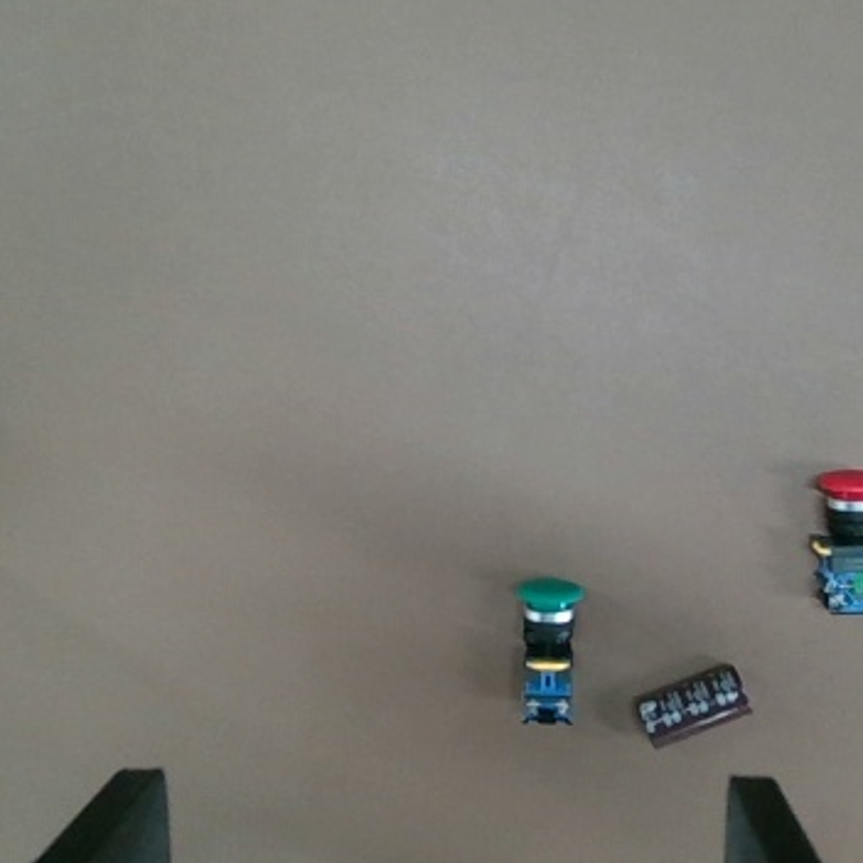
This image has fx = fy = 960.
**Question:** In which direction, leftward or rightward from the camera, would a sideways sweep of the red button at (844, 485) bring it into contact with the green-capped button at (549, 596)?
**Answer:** Leftward

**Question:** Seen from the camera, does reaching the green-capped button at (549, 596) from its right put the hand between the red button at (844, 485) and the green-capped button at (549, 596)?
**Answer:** Yes

